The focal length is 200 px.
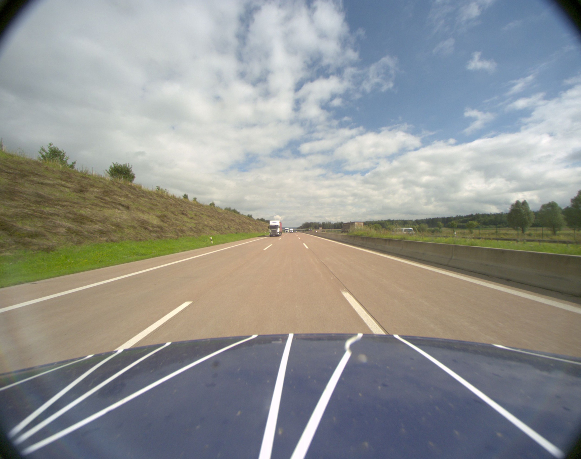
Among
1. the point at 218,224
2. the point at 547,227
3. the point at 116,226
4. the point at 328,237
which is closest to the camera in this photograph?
the point at 116,226

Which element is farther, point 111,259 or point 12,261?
point 111,259

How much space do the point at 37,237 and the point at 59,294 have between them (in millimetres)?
10488

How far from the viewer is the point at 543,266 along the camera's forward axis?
4.85m

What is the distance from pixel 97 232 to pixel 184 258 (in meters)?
9.04

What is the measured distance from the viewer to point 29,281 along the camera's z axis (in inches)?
287

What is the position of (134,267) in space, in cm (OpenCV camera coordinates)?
(-789, 181, 1025)

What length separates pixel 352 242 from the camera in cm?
2023

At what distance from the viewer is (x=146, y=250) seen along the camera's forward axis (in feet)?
56.7

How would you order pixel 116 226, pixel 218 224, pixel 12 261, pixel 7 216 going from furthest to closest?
pixel 218 224 → pixel 116 226 → pixel 7 216 → pixel 12 261

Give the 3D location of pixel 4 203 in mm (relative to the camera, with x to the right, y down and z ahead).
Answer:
(-18379, -1797, 13075)

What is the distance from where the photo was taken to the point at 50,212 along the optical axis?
15026 mm

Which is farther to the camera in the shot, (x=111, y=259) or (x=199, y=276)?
(x=111, y=259)

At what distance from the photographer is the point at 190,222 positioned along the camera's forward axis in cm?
3485

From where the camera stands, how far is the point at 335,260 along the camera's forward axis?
1051cm

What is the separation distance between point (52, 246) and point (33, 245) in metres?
0.84

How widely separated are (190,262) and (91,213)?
14.5 m

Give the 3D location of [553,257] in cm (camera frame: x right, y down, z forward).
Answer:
(661, 64, 515)

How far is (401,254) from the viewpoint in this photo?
10949mm

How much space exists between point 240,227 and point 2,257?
180ft

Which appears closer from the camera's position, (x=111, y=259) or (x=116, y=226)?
(x=111, y=259)

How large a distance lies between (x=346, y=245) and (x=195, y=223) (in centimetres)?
2794

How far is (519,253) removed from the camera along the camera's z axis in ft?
18.6
